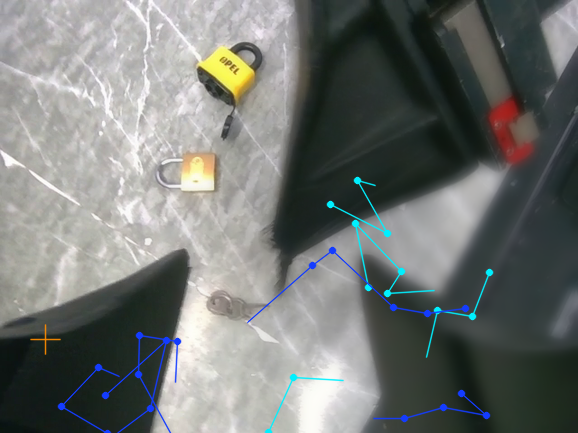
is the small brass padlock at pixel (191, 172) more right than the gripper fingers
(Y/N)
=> N
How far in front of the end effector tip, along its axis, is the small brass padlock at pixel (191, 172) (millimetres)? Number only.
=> 163
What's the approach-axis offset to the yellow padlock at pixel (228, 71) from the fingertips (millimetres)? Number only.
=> 240
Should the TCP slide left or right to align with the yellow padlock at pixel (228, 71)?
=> left
